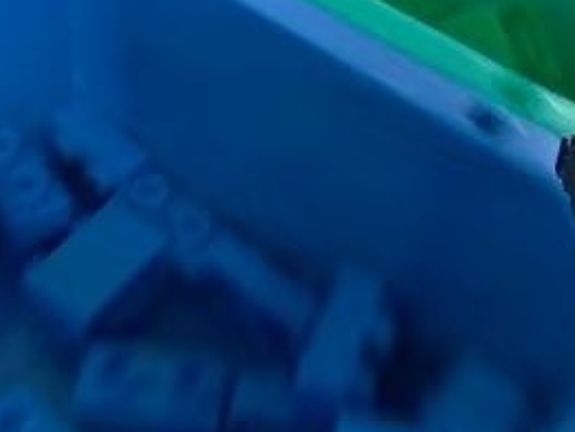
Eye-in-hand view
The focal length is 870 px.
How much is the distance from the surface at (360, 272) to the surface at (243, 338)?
0.031 metres
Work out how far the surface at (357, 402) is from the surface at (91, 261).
0.065 metres
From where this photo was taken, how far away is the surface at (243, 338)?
0.202 metres
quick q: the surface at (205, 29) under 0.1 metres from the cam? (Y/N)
N
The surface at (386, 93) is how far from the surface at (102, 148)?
0.086 metres
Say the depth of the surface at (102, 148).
0.218 metres
